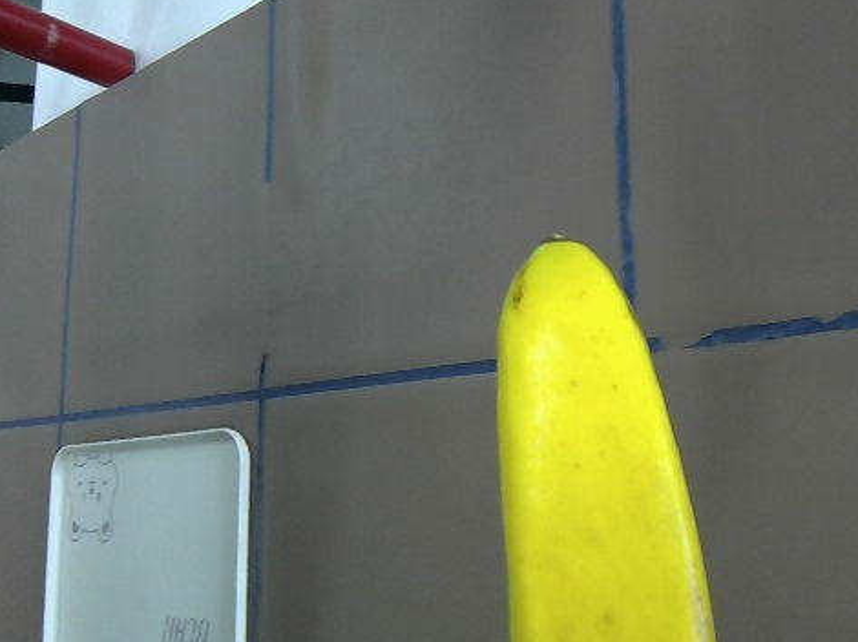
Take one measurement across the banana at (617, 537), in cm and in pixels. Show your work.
Physical size ≈ 3.4 cm
Opposite edges: (507, 546), (697, 532)
Size in the image = √((697 − 507)² + (546 − 532)²) = 191 px
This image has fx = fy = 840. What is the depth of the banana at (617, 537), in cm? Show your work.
Distance from the camera = focal length × physical size ÷ size in the image = 840 × 3.4 ÷ 191 = 15.0 cm
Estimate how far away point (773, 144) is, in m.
0.514
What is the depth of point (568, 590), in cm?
14.6
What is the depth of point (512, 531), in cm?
15.4
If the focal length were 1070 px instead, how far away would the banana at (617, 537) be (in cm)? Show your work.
Distance from the camera = focal length × physical size ÷ size in the image = 1070 × 3.4 ÷ 191 = 19.0 cm
